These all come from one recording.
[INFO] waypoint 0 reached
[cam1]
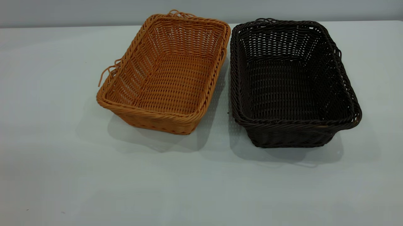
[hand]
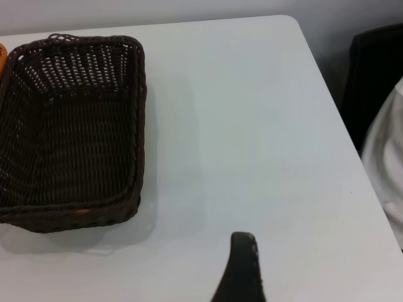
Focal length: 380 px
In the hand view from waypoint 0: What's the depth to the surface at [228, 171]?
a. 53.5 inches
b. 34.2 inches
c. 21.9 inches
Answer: c
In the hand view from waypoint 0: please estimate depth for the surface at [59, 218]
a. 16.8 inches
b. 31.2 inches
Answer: a
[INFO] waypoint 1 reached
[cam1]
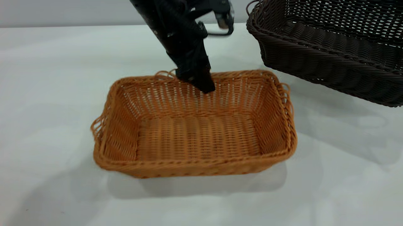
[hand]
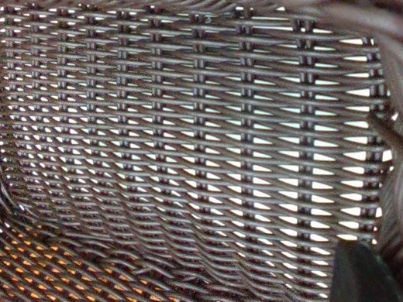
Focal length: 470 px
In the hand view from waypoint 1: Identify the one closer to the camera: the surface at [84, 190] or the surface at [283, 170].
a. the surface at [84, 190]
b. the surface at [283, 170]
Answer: b
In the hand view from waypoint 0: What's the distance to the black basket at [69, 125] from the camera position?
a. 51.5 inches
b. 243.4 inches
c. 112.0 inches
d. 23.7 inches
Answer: d
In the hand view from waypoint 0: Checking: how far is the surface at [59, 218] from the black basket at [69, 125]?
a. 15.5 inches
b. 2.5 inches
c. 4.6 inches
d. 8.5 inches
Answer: d
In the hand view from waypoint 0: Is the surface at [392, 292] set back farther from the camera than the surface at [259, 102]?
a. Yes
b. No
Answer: b
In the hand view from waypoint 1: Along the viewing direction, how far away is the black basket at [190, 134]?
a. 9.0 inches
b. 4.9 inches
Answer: a
